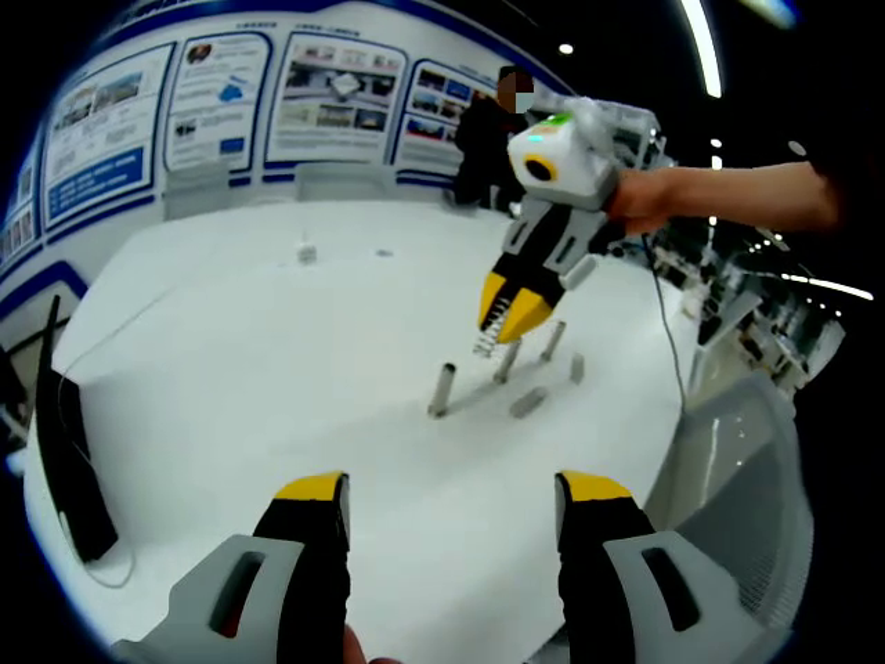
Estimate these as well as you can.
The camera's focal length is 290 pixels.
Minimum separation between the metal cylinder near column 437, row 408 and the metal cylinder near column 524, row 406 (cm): 7
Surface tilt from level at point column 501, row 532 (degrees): 0
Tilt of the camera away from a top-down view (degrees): 57
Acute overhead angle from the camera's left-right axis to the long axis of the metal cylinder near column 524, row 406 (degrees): 42
